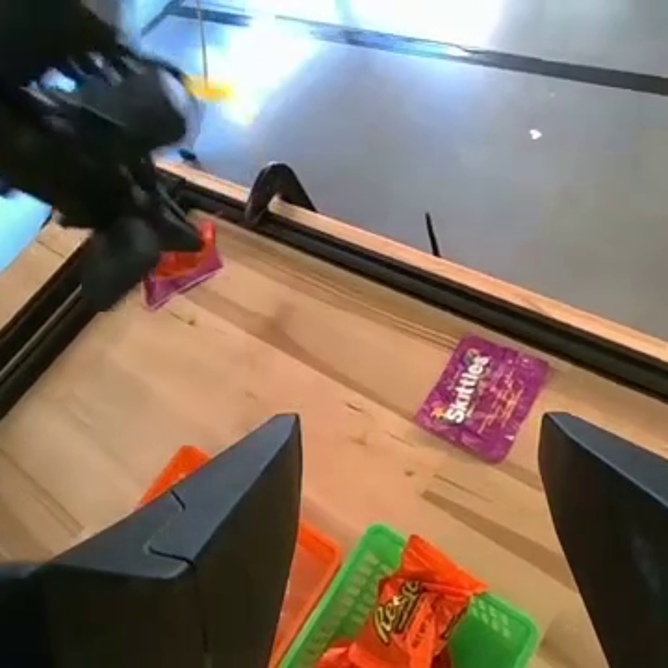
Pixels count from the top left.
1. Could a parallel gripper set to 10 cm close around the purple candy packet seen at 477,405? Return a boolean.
true
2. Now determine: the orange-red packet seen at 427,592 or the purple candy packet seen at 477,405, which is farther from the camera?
The purple candy packet sits farther back.
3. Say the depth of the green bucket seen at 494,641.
Its depth is about 34.0 cm.
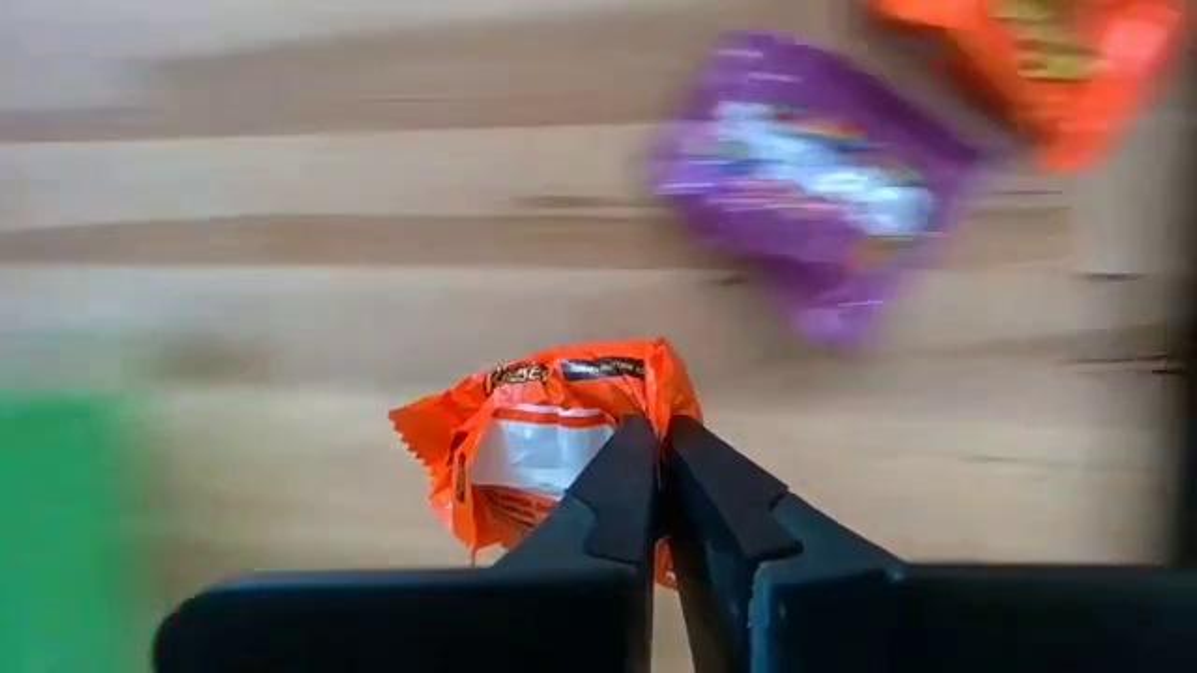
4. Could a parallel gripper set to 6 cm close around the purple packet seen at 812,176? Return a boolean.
false
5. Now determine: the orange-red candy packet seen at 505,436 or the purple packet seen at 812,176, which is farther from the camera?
The purple packet sits farther back.
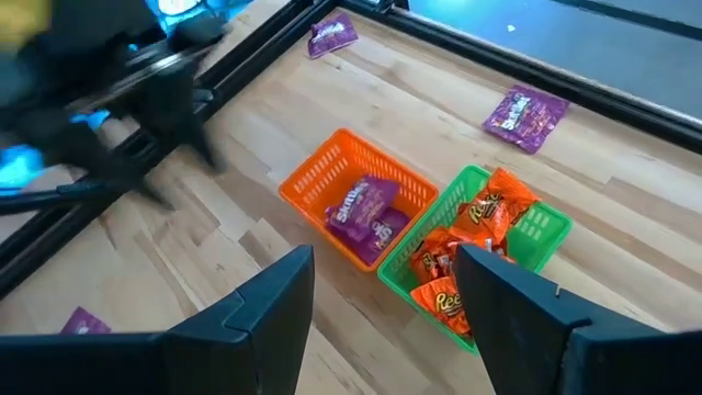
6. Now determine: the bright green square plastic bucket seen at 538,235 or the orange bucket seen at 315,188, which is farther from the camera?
The orange bucket sits farther back.
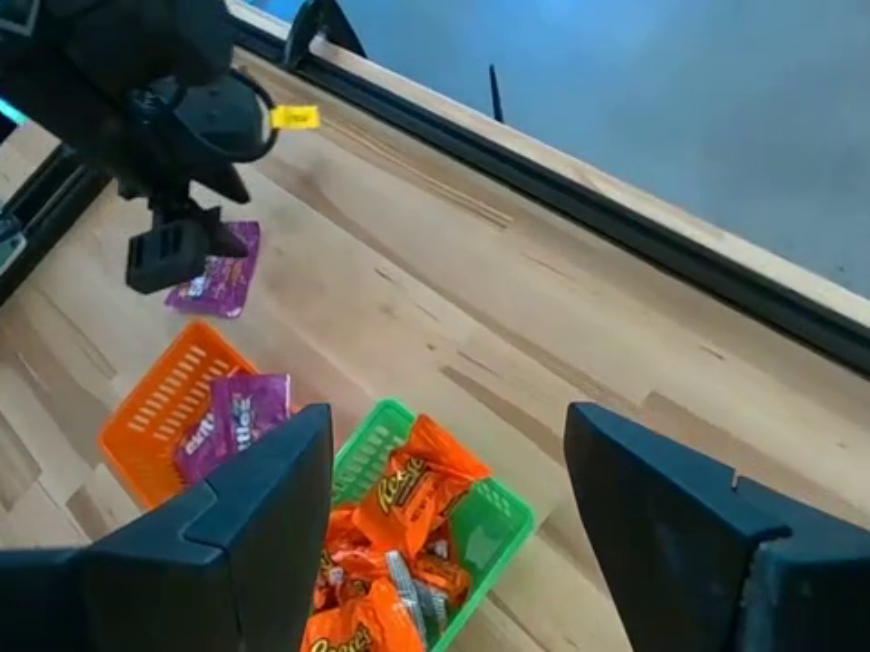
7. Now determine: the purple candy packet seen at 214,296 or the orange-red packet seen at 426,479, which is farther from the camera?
The purple candy packet sits farther back.
